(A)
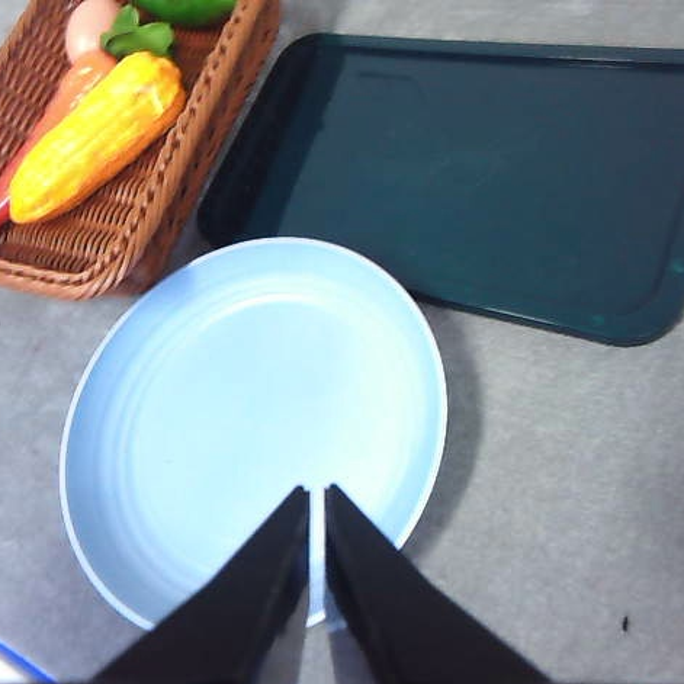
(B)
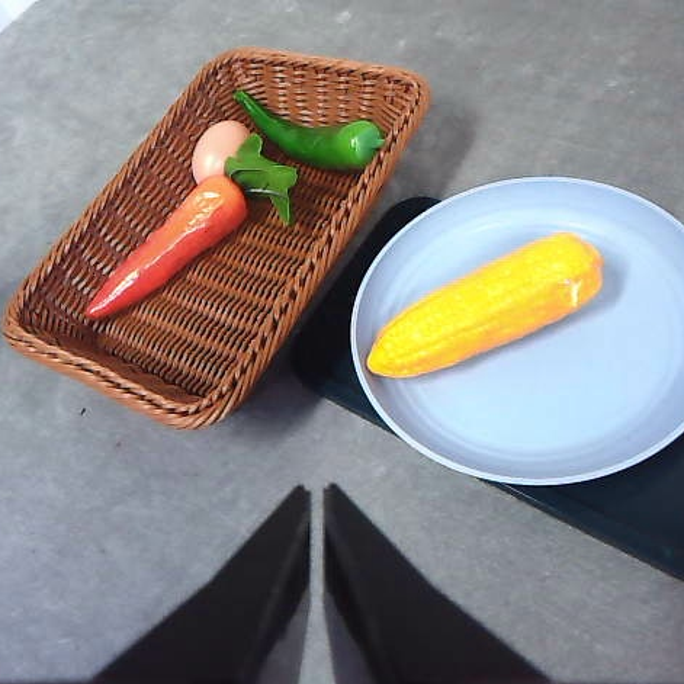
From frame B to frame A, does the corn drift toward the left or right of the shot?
Left
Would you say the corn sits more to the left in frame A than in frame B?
Yes
